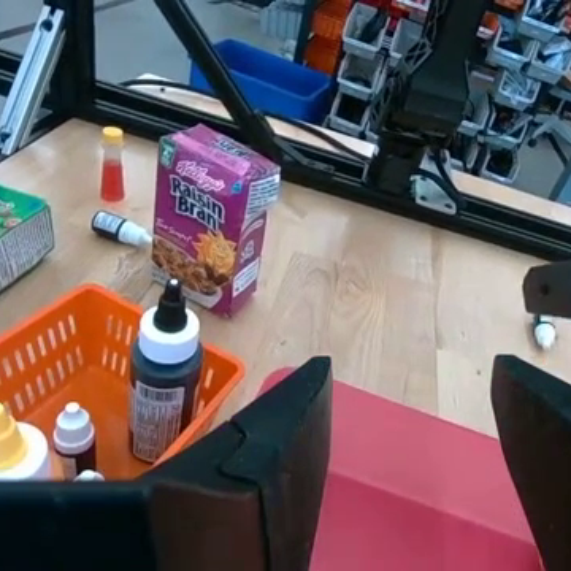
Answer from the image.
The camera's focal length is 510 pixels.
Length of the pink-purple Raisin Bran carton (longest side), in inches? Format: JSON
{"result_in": 4.8}
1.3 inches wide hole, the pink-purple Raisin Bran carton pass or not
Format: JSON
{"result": false}
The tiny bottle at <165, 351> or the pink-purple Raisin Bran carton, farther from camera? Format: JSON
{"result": "pink-purple Raisin Bran carton"}
